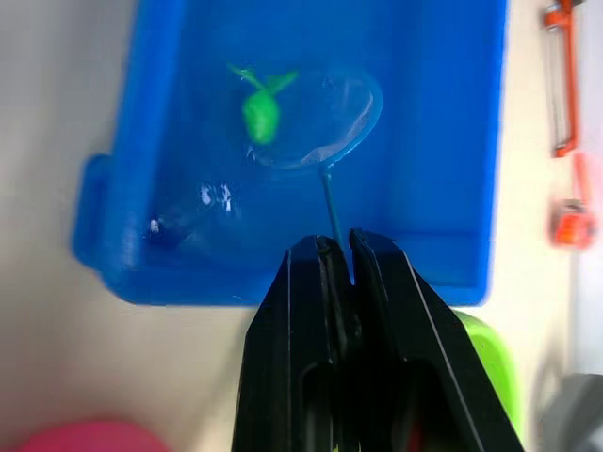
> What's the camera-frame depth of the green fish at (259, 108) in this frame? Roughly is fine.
about 18 centimeters
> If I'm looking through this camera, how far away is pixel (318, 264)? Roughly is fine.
about 7 centimeters
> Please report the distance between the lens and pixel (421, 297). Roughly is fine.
about 6 centimeters
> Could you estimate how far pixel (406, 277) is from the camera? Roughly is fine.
about 7 centimeters
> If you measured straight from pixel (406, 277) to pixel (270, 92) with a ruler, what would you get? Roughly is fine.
about 15 centimeters
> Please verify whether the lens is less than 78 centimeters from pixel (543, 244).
yes
